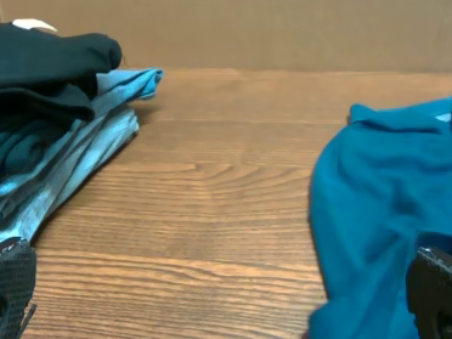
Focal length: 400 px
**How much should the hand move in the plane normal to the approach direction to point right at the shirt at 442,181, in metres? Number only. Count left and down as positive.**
-0.203, 0.139

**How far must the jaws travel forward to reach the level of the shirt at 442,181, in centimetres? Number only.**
23.3

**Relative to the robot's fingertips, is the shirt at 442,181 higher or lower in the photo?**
higher

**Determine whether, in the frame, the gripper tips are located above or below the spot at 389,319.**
above

